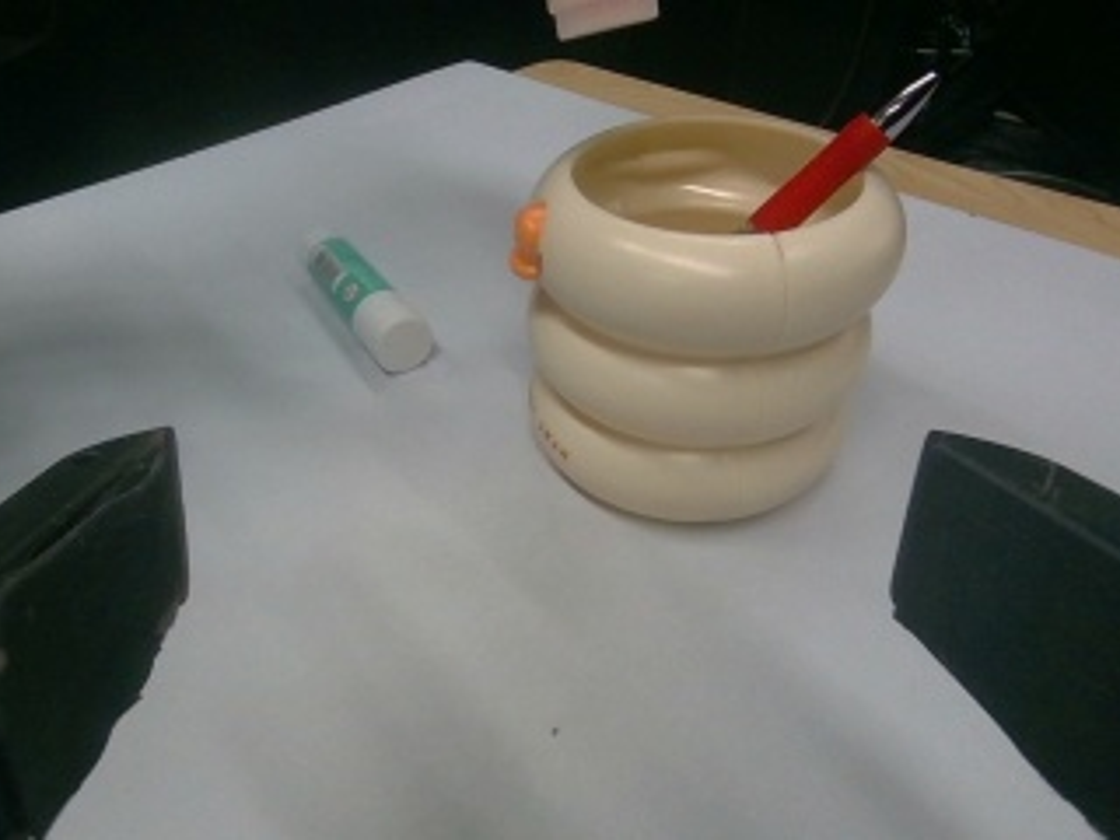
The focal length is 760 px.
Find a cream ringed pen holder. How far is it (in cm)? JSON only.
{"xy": [694, 320], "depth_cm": 18.4}
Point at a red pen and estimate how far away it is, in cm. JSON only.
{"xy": [873, 131], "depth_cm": 19.3}
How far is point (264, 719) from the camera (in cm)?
20.4
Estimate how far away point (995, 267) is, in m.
0.336
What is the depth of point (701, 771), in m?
0.185
